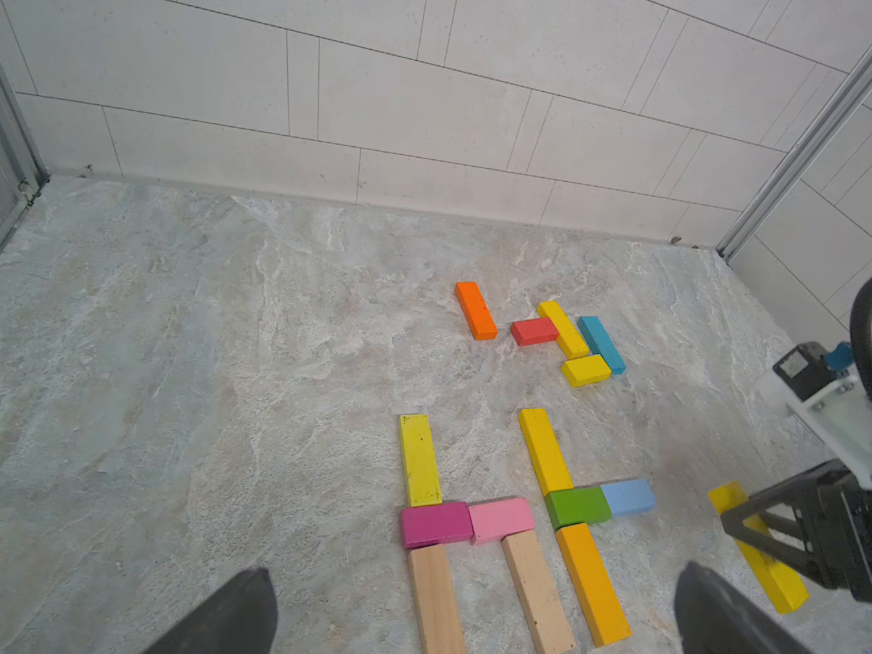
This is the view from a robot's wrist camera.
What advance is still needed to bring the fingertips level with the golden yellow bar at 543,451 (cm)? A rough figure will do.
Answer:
29 centimetres
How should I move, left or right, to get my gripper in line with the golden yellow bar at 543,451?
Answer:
right
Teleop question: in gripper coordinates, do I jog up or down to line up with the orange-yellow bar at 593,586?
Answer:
down
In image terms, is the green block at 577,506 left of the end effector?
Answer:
no
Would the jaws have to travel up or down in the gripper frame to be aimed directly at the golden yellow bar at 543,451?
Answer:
down
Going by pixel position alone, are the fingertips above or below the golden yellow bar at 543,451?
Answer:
below
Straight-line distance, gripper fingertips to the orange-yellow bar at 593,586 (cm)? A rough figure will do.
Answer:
33 centimetres
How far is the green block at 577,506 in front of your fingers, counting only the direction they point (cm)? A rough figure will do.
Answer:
24 centimetres
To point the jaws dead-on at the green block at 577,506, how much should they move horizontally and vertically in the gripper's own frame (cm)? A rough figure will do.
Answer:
right by 10 centimetres; down by 24 centimetres
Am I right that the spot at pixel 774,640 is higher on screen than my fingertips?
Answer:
no
